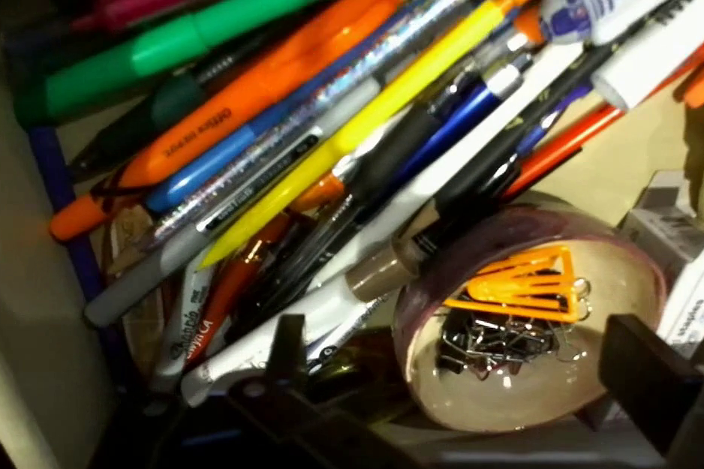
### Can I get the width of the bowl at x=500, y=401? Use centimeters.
10.6

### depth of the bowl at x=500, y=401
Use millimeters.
252

